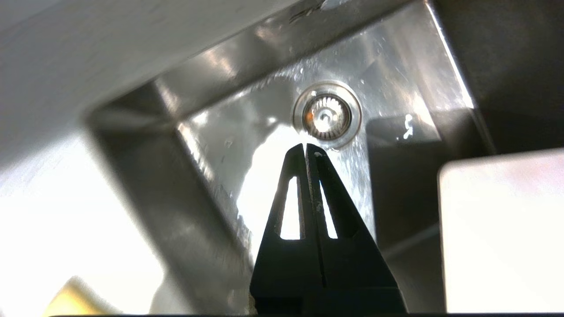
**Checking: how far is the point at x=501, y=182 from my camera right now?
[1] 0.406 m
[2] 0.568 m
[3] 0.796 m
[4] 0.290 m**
4

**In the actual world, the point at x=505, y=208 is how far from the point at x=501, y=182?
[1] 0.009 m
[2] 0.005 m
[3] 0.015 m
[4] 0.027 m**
4

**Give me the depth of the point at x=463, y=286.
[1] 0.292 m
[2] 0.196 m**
1

